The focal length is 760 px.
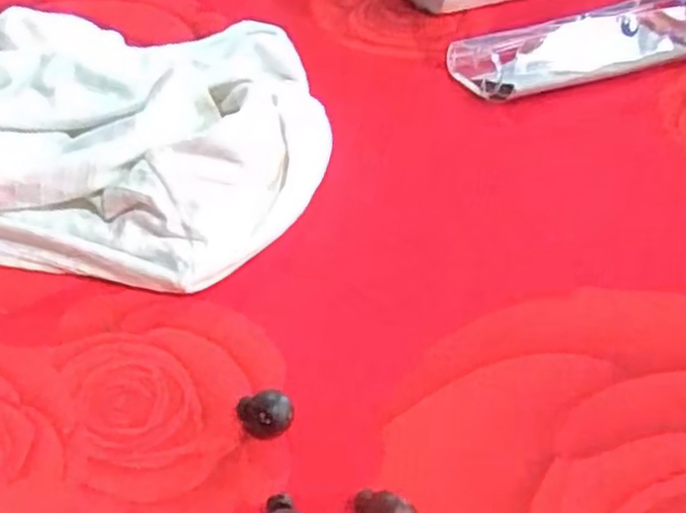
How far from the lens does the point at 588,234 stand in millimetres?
337

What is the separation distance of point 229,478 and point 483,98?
0.256 m

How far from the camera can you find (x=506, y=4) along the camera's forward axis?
48.9cm

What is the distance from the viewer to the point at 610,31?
407mm

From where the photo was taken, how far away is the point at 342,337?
29.8 centimetres

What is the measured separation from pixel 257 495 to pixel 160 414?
0.047m

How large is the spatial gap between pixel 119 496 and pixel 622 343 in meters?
0.191

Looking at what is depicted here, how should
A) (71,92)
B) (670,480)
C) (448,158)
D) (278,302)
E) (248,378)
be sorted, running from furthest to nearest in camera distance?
1. (448,158)
2. (71,92)
3. (278,302)
4. (248,378)
5. (670,480)

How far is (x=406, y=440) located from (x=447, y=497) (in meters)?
0.025

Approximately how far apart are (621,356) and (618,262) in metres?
0.051

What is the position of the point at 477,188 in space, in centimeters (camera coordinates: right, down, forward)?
(6.3, -3.2, 36.5)

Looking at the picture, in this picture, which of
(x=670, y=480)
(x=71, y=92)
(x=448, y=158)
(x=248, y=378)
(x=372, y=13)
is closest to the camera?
(x=670, y=480)

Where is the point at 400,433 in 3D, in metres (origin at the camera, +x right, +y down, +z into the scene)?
(0.020, 0.062, 0.264)

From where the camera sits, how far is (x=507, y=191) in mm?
366

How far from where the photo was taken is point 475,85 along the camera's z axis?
41.7 centimetres

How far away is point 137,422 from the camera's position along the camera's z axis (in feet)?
0.857

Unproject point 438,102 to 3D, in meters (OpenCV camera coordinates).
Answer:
(0.052, -0.084, 0.420)

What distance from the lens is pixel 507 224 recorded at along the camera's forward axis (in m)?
0.347

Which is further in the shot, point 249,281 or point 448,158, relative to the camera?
point 448,158

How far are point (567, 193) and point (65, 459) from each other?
9.71 inches

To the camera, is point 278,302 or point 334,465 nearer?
point 334,465

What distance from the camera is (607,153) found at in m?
0.382

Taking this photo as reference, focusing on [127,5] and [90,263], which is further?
[127,5]
